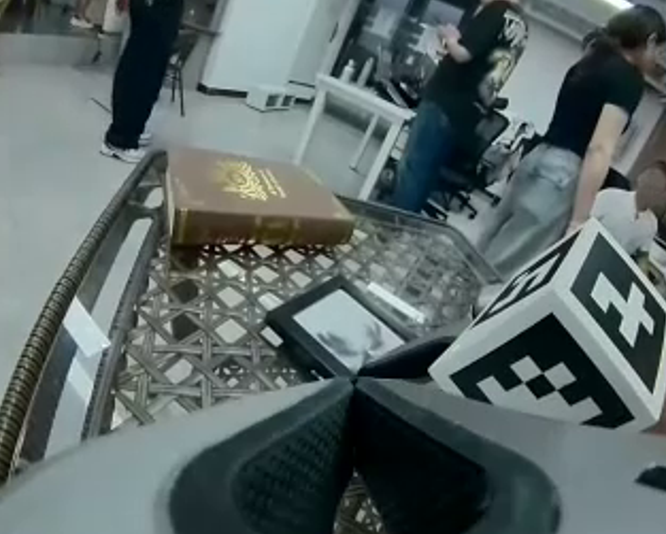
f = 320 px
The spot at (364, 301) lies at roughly 0.337 meters from the camera.
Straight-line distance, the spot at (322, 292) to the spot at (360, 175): 2.751 meters.
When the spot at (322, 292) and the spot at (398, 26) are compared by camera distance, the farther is the spot at (398, 26).
